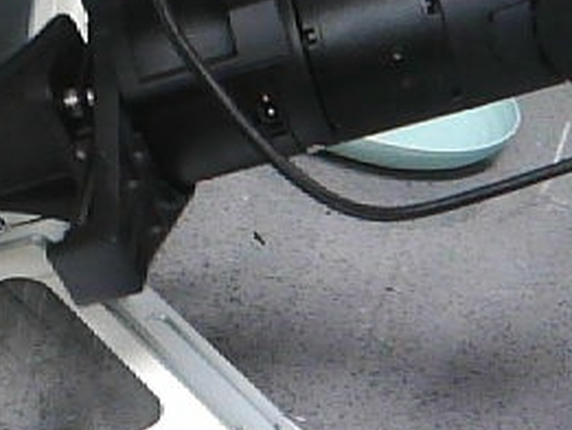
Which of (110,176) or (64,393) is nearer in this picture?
(110,176)

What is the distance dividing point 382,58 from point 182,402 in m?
0.150

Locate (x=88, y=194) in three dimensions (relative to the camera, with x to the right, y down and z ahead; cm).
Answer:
(-5.7, -0.6, 31.3)

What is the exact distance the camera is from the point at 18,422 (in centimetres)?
39.8

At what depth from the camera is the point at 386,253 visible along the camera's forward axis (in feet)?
1.839

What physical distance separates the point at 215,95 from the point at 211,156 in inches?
1.11

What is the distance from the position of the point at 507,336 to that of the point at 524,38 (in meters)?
0.254

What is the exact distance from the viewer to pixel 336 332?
1.616 ft

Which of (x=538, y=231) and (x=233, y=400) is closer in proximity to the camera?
(x=233, y=400)

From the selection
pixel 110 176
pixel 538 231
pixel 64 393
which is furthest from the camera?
pixel 538 231

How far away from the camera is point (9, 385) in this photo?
1.358ft

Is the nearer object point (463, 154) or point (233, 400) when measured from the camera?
point (233, 400)

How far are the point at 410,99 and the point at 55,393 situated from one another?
19.3 centimetres

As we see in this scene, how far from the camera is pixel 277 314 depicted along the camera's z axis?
49.4 cm

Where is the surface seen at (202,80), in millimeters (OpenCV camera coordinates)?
(-22, -36, 294)

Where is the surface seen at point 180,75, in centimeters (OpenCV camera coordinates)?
(-2.9, -3.8, 30.0)

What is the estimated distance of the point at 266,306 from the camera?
0.500m

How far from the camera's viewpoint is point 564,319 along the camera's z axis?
21.30 inches

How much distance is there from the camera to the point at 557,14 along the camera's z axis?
0.280 m

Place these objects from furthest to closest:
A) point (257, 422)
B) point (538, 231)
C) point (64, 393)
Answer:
point (538, 231), point (64, 393), point (257, 422)

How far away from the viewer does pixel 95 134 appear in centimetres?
29.7

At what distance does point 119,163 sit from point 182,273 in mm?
222

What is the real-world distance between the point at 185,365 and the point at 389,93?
0.143 meters
